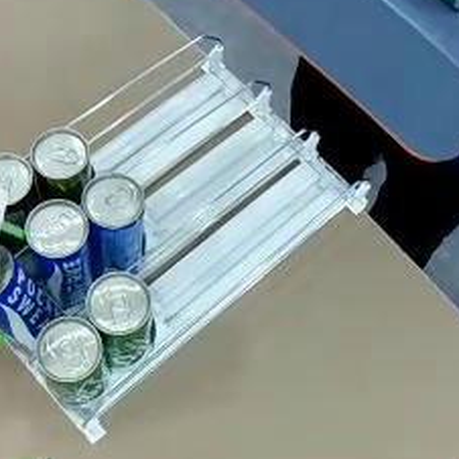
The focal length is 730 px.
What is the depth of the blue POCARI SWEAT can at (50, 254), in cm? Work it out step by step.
Physical span ≈ 5.2 cm
Opposite edges: (27, 254), (90, 254)
Span in the image = 90 - 27 = 63 px
Distance = focal length · physical span / span in the image = 730 · 5.2 / 63 = 60.3 cm
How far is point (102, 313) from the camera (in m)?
0.556
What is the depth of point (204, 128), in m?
0.779
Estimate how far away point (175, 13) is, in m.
1.921
